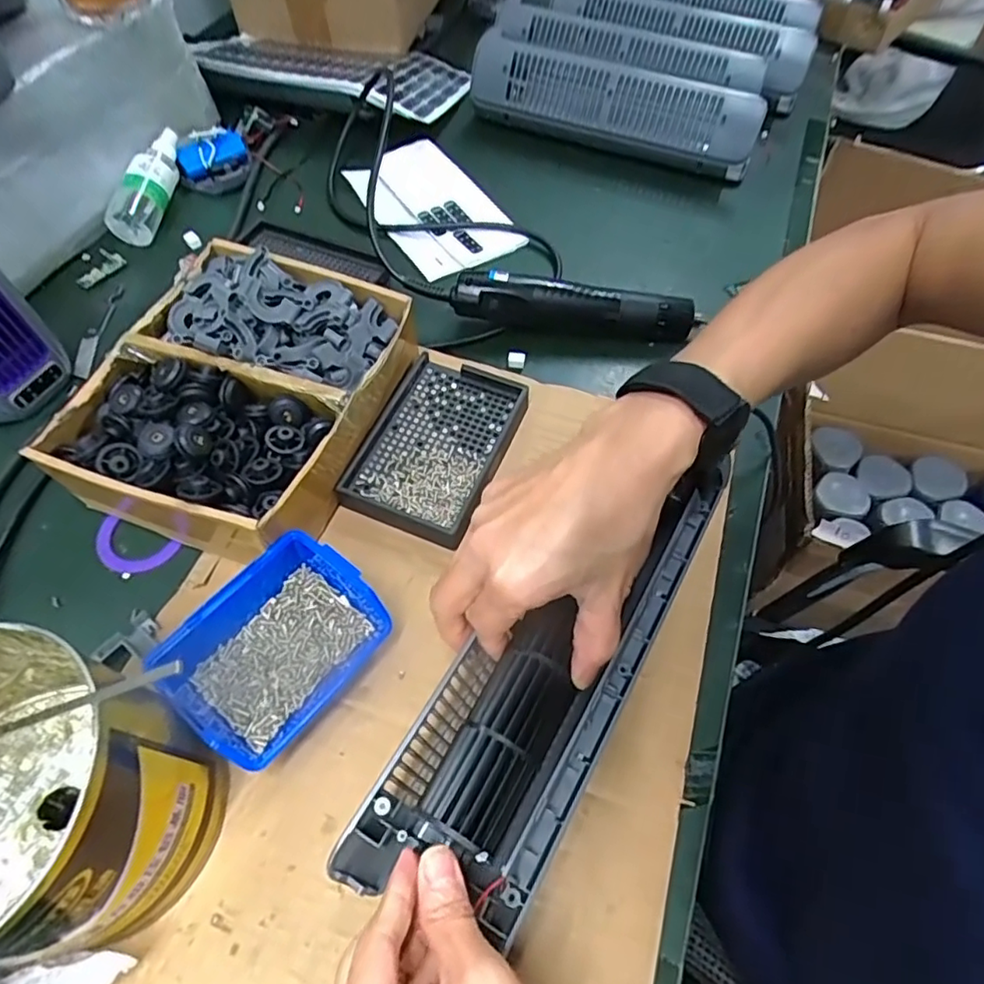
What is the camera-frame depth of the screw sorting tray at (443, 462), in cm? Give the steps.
Edges: (477, 369), (395, 527)
Physical span parallel to the image plane ≈ 13.1 cm
Span in pixels = √((477 - 395)² + (527 - 369)²) = 178 px
Focal length ≈ 600 px
Depth = focal length · physical span / span in pixels = 600 · 13.1 / 178 = 44.2 cm
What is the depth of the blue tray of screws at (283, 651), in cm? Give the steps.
Edges: (190, 726), (359, 570)
Physical span parallel to the image plane ≈ 13.3 cm
Span in pixels = √((359 - 190)² + (726 - 570)²) = 230 px
Depth = focal length · physical span / span in pixels = 600 · 13.3 / 230 = 34.7 cm
